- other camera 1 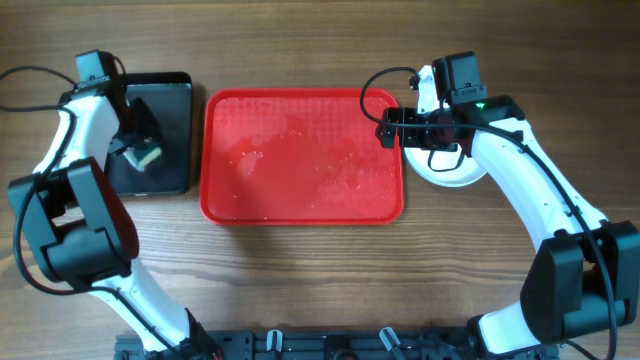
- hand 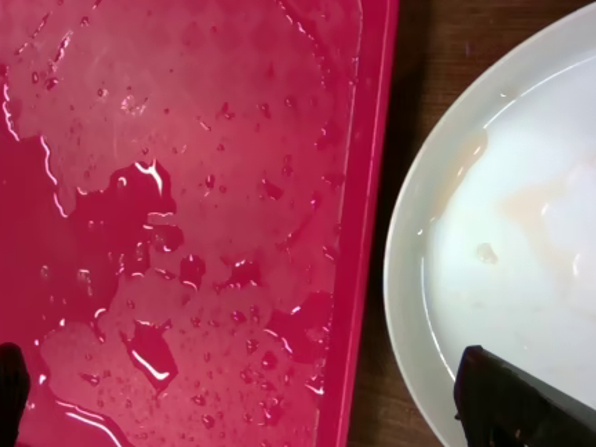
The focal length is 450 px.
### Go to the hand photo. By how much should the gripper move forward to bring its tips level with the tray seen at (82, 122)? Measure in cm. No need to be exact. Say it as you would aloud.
sixteen centimetres

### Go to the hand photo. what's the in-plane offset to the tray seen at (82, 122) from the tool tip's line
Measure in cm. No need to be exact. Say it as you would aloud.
eight centimetres to the left and one centimetre up

